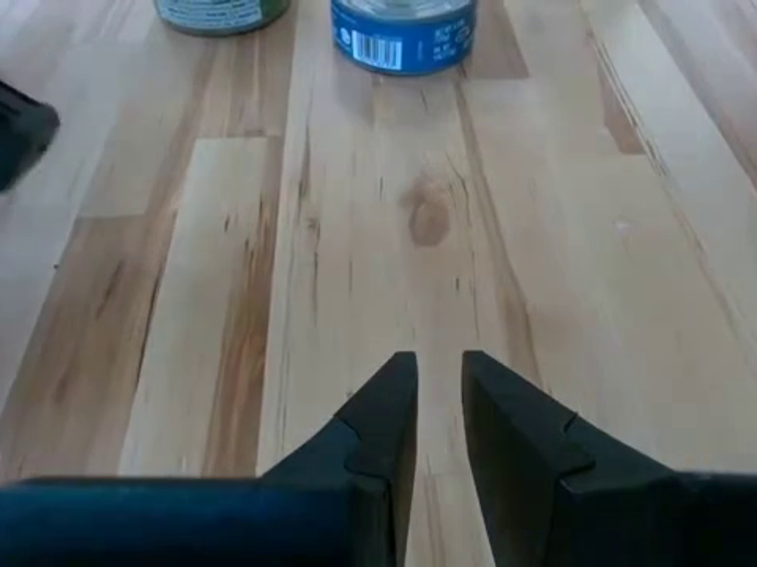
Distance from the end of the fingers to the blue-sided tin at (402, 37), please. Report lengths in cm. Number only.

21.4

